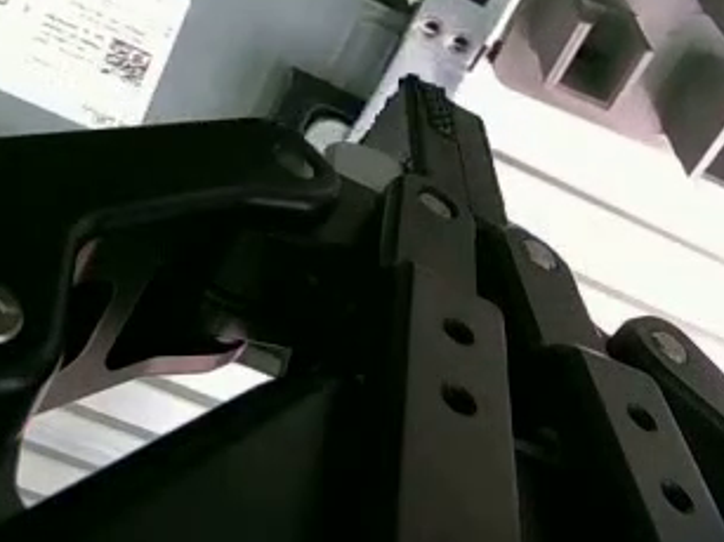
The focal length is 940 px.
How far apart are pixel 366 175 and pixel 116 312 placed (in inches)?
1.80

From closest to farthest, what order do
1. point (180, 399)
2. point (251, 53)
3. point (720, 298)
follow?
point (251, 53) → point (720, 298) → point (180, 399)

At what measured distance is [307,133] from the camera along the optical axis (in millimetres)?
212

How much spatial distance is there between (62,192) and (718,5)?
1.036 feet

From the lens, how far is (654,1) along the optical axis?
1.167ft

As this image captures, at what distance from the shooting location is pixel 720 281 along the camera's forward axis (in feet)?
1.445

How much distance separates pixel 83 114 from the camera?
0.224 m

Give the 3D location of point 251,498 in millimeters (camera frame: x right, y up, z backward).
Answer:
(-9, -18, -76)

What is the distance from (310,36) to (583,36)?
150mm

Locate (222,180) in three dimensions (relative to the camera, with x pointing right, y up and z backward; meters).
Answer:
(-0.016, 0.011, -0.107)

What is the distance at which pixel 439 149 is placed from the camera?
0.141 m

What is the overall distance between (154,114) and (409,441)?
0.163 meters

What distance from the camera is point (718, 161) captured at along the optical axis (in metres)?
0.372

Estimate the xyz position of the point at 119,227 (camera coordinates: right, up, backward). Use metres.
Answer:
(-0.025, 0.005, -0.095)

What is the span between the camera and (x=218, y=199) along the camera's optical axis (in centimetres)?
10.5

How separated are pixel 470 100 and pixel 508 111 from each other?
1.7cm

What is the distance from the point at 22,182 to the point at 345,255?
41 millimetres

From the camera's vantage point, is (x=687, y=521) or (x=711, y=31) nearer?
(x=687, y=521)

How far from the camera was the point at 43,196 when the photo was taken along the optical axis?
9.1 centimetres

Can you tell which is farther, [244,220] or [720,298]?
[720,298]

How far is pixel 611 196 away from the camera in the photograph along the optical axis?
41.5cm

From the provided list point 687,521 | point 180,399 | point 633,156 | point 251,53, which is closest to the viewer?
point 687,521

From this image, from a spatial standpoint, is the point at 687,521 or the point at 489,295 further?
the point at 489,295
